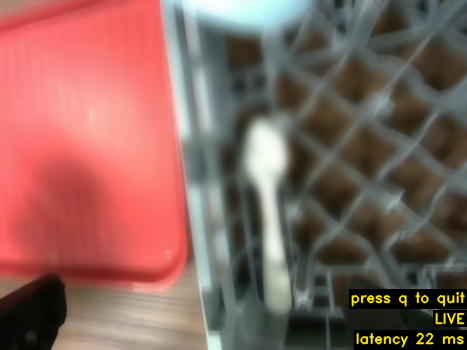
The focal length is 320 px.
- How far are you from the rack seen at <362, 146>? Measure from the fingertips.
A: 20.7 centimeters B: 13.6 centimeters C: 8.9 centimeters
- A
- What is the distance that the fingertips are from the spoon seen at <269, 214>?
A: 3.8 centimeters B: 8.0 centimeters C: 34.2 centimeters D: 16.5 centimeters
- D
